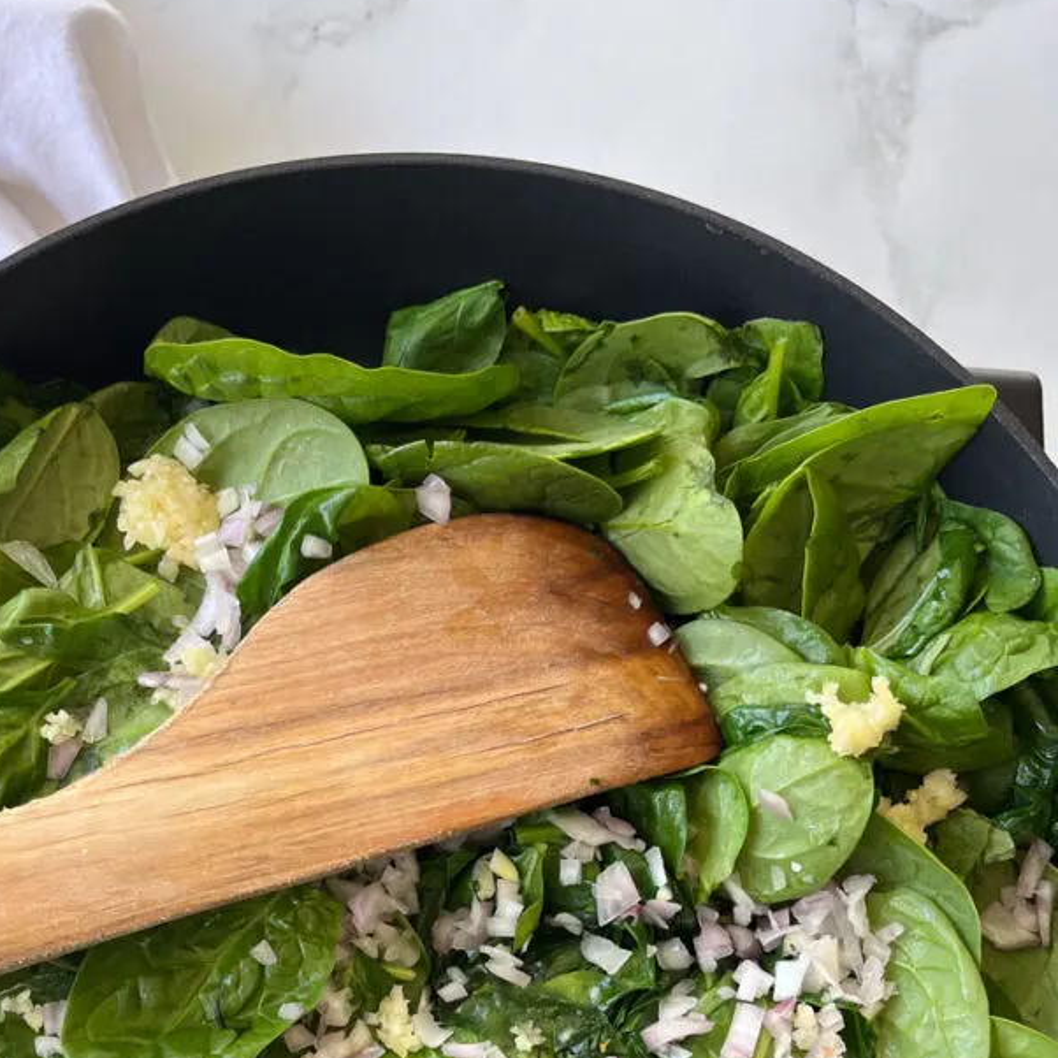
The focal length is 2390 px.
Q1. Determine the additional camera distance of point column 289, row 30 over the fresh spinach leaf located at column 324, row 382. Roughly is fine. Don't use digits.
A1. Five inches.

Q2. What's the distance to point column 317, row 1055 from the camera position? Roughly is fine. Don't use digits.
A2. Nineteen inches.

Q3. Roughly how far is point column 289, row 30 from the fresh spinach leaf located at column 324, row 382 in the actual scene? Roughly is fine. Don't use digits.
A3. Seven inches.

Q4. does point column 1034, row 995 exceed 30 inches in distance from the camera
(Y/N)
A4. N.

